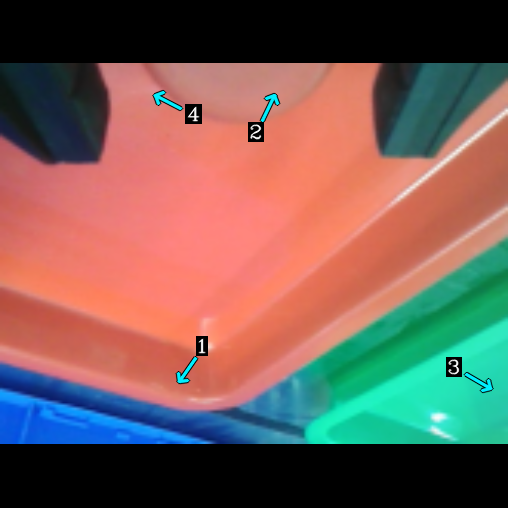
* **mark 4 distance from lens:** 18.2 centimeters.
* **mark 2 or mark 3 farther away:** Mark 3.
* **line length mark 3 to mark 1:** 21.5 centimeters.
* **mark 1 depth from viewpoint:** 29.0 centimeters.
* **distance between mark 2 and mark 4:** 9.6 centimeters.
